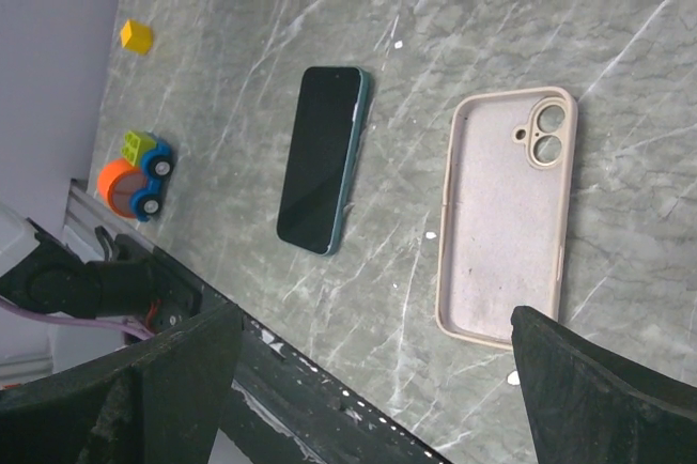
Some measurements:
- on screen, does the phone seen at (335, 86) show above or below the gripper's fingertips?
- The phone seen at (335, 86) appears above the gripper's fingertips in the image.
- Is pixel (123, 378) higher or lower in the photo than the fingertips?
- In the photo, pixel (123, 378) appears lower than the fingertips.
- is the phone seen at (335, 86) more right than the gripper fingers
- no
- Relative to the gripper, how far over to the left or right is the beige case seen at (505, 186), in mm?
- Just about 74 mm right.
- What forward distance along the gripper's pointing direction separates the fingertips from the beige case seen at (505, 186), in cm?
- About 13.2 cm, forward only.
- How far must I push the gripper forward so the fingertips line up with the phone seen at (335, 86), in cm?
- The phone seen at (335, 86): 24.9 cm.
